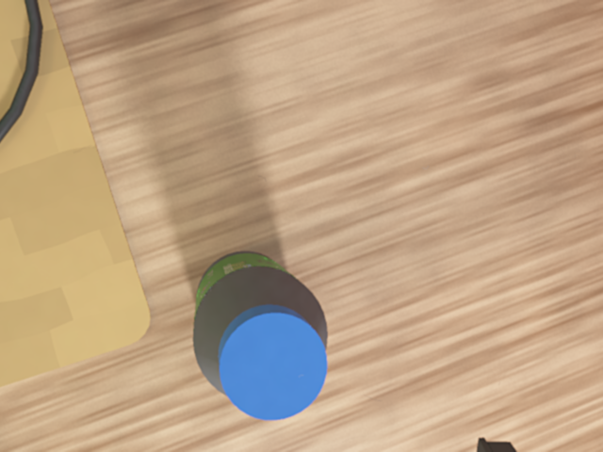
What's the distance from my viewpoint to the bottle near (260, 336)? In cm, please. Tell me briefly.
Somewhere near 15.3 cm.
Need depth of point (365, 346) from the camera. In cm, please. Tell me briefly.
Roughly 27.7 cm.
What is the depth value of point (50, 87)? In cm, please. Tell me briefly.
Estimated at 24.6 cm.
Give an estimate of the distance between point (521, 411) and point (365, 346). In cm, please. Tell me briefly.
Roughly 9.1 cm in a straight line.
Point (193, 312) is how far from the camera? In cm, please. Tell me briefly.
Around 26.2 cm.
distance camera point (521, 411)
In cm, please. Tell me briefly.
About 29.3 cm.
